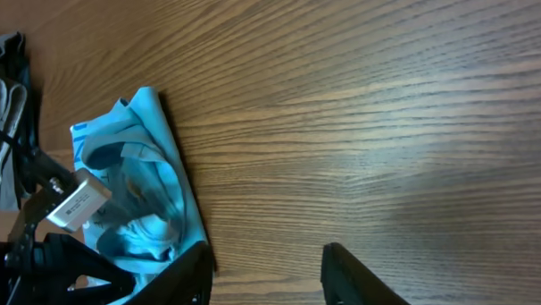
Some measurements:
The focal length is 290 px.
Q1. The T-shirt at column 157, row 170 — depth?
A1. 310 mm

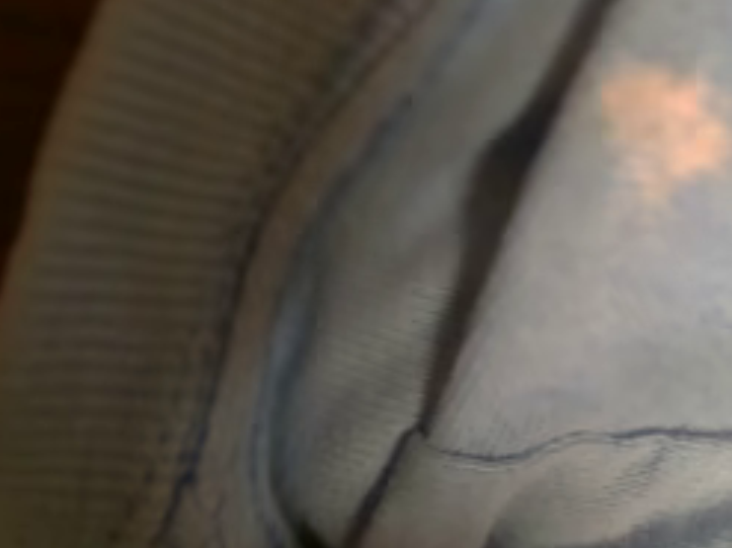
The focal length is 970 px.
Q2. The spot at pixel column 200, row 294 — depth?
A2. 84 mm

